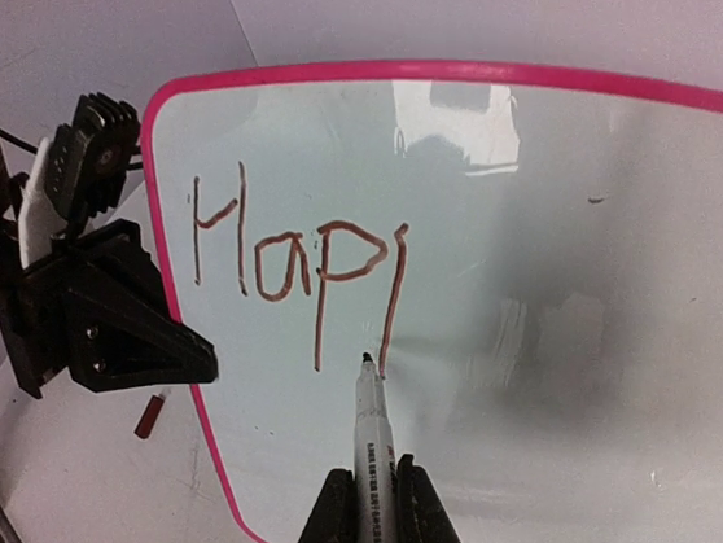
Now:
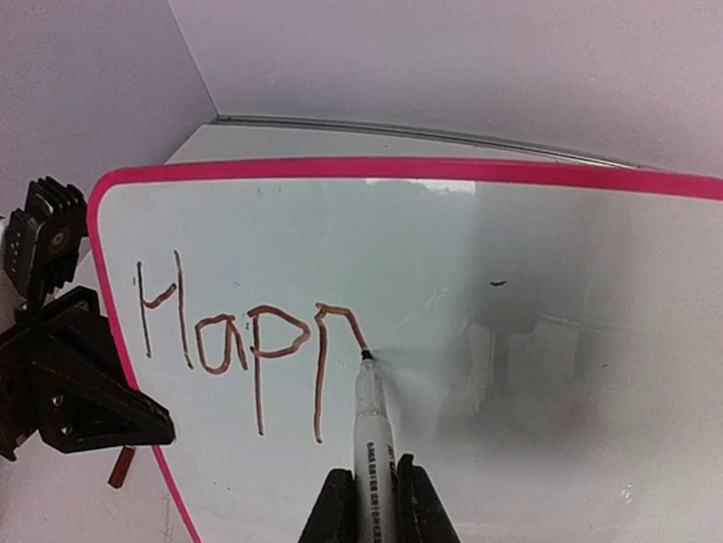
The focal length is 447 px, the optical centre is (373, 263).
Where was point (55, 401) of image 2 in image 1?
[89, 333]
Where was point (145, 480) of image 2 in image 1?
[173, 431]
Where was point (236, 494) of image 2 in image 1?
[279, 439]
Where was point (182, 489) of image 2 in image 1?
[218, 434]
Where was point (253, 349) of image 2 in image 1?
[319, 271]
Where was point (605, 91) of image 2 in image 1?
[657, 60]
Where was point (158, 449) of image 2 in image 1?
[197, 388]
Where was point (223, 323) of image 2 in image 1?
[288, 242]
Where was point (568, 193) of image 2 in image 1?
[669, 110]
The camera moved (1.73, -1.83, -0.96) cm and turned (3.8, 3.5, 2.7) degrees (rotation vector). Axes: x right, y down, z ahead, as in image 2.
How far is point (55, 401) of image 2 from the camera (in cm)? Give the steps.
Same point in image 1: (89, 333)
Lens distortion: too large to triangulate
Estimated depth ≈ 17.7 cm
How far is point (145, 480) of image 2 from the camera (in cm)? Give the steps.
Same point in image 1: (173, 431)
Lens distortion: too large to triangulate
Estimated depth ≈ 33.4 cm
